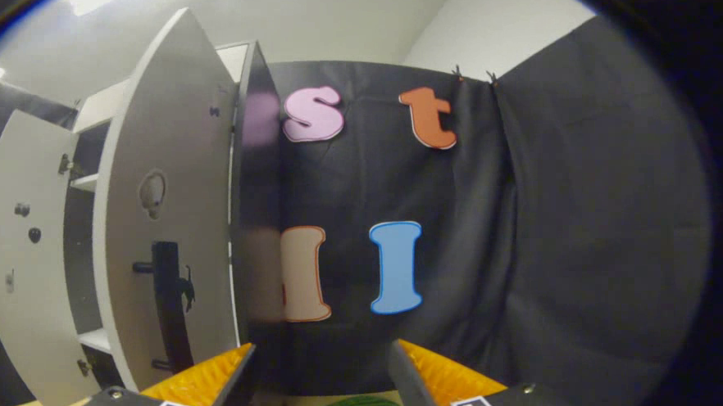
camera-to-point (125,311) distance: 4.8 in.
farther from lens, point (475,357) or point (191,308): Point (475,357).
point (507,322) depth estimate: 30.7 in.
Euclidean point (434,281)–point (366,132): 23.4 in.
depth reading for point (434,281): 31.6 in.
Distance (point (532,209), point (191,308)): 39.3 in.
